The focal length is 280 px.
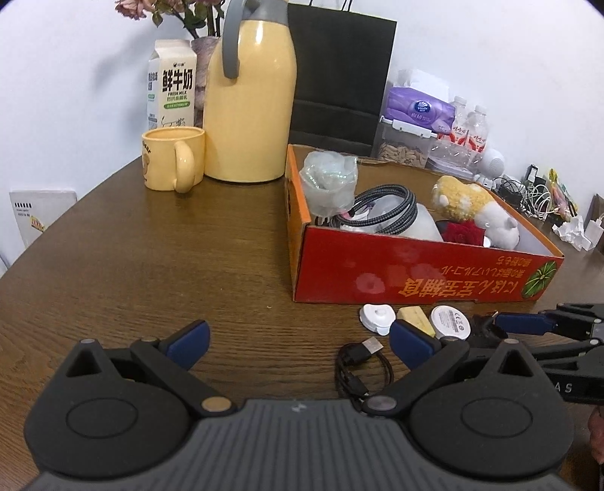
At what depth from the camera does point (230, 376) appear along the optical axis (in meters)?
0.16

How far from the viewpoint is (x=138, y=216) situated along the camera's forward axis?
296 mm

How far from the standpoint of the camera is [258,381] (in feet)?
0.53

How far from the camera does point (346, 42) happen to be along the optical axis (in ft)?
1.33

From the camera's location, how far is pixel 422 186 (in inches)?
16.17

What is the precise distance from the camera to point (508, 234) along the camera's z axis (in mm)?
273

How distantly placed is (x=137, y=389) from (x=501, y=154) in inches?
32.04

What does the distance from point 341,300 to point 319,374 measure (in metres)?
0.07

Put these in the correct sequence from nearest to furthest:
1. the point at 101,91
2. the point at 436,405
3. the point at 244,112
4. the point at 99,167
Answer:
the point at 436,405, the point at 244,112, the point at 101,91, the point at 99,167

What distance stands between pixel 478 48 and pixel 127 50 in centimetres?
86.7

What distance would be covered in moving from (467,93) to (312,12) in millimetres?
426

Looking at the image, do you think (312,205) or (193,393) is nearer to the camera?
(193,393)

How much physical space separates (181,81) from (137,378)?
0.48 m

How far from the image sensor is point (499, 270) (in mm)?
220

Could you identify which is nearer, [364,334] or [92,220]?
[364,334]

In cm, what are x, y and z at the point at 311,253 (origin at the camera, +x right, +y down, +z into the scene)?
(0.8, 0.1, 19.2)

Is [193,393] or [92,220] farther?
[92,220]

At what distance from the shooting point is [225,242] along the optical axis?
27.8cm

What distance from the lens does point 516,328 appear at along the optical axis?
0.19m

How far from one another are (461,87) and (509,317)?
0.60 m

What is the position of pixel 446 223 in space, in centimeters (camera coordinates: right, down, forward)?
(19.4, -3.9, 33.8)

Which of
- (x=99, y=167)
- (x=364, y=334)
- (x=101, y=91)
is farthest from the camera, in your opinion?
(x=99, y=167)

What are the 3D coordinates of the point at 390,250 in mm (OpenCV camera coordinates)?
(64, -2, 194)
